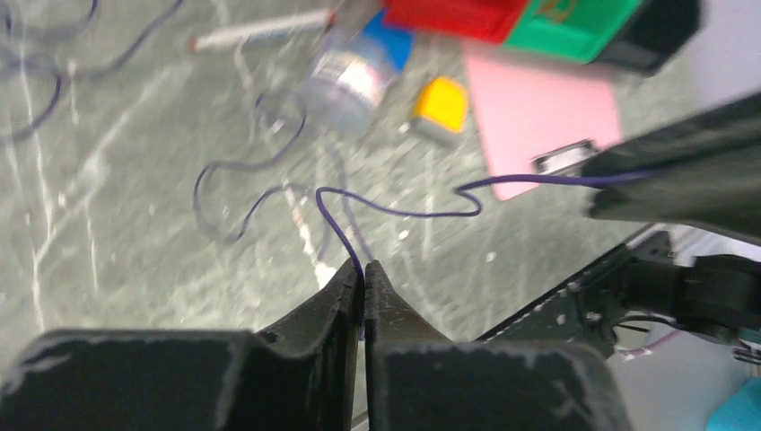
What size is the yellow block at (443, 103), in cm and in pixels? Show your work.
True size ≈ 4.3 cm
Endpoints: (436, 124), (452, 80)
Apparent size = √((452 − 436)² + (124 − 80)²) = 47 px
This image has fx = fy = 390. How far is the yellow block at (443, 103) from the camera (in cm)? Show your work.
Distance = focal length × true size ÷ apparent size = 390 × 4.3 ÷ 47 = 35.7 cm
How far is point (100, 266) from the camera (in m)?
0.250
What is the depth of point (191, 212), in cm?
27.2
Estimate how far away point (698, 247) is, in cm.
58.2
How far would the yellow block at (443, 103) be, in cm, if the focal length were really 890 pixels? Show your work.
Distance = focal length × true size ÷ apparent size = 890 × 4.3 ÷ 47 = 81.4 cm
